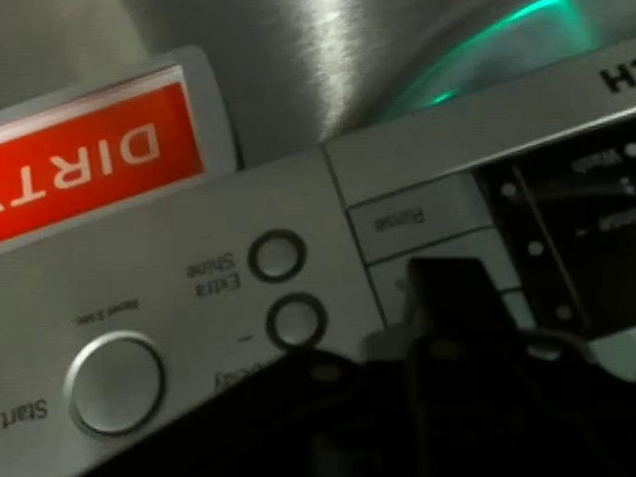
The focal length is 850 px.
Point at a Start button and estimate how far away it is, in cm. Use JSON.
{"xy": [115, 382], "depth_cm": 18.6}
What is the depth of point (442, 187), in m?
0.191
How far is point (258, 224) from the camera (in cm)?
19.6
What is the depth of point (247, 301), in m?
0.187
